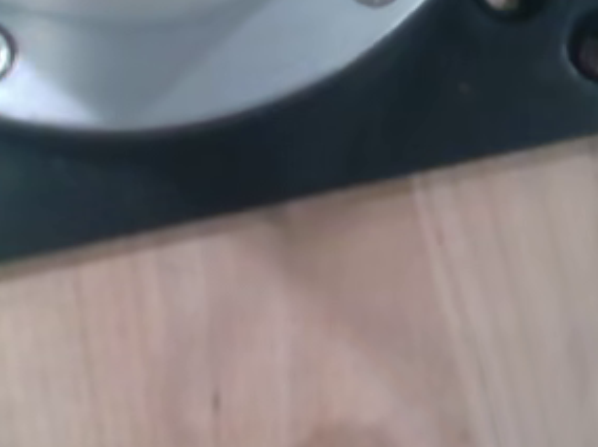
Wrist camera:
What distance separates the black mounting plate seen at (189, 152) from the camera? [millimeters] 167
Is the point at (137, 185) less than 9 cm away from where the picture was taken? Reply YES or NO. NO.
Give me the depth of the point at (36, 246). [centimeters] 18.2
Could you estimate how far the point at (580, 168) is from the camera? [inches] 7.6
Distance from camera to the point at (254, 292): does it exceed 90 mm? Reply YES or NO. YES.
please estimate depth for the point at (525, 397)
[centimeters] 18.9
